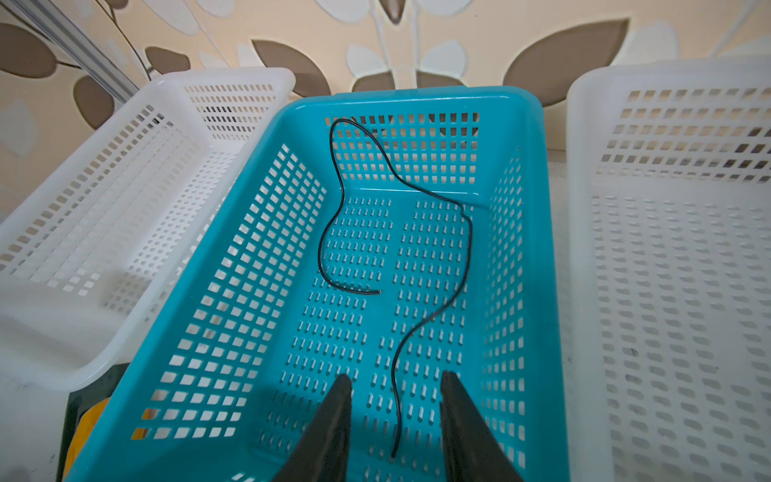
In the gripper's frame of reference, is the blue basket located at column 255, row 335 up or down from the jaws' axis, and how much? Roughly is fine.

down 11 centimetres

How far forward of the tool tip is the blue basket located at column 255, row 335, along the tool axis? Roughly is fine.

13 centimetres

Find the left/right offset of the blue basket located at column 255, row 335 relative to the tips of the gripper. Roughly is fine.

left 13 centimetres

